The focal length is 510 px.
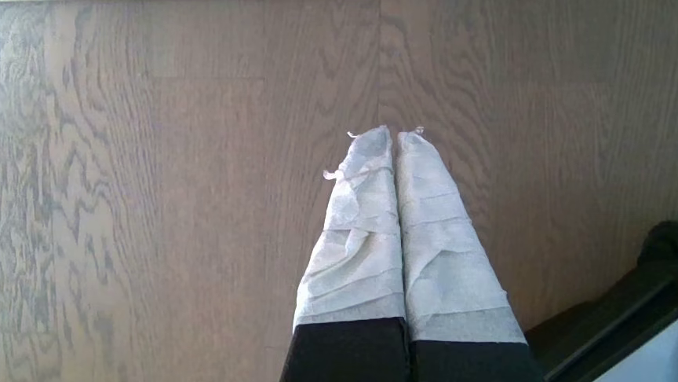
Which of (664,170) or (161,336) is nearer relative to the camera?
(664,170)

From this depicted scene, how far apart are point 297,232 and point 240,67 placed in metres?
0.202

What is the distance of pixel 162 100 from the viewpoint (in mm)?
587

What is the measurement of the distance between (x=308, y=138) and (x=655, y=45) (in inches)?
15.75

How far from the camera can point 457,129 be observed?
0.577 m

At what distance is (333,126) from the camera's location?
0.583 metres

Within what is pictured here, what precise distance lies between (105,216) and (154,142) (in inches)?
4.30

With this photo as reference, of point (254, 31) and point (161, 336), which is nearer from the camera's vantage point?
point (254, 31)

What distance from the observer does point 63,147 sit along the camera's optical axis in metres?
0.601

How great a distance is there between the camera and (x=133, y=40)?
578 millimetres

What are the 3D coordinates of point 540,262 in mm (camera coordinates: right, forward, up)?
(234, 595, -82)

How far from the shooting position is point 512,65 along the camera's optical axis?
22.21 inches

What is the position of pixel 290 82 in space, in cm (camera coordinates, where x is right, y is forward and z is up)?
(-5.5, 57.8, 12.4)

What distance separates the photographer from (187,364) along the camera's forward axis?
0.635 metres

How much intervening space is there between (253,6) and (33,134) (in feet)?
0.999

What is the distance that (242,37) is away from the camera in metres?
0.572

